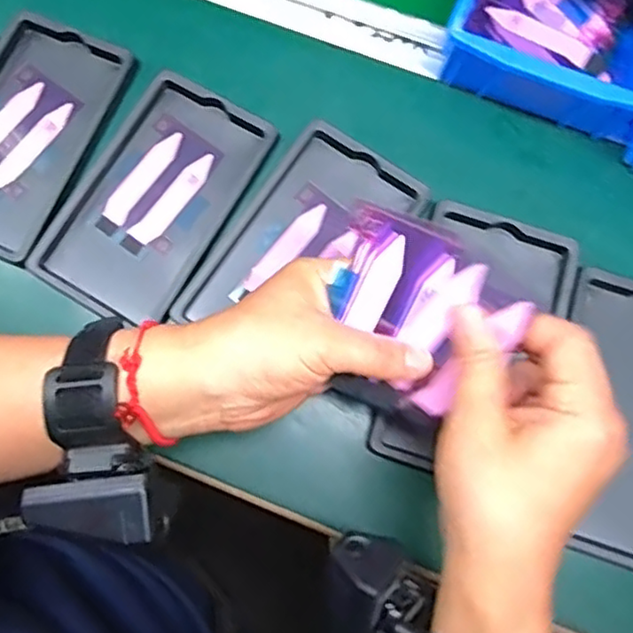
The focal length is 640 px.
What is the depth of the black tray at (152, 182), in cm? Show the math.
Endpoints: (222, 99), (86, 305)
Real size: about 15.9 cm
Apparent size = sqrt((222 - 86)^2 + (305 - 99)^2) = 247 px
Depth = focal length * real size / apparent size = 640 * 15.9 / 247 = 41.2 cm
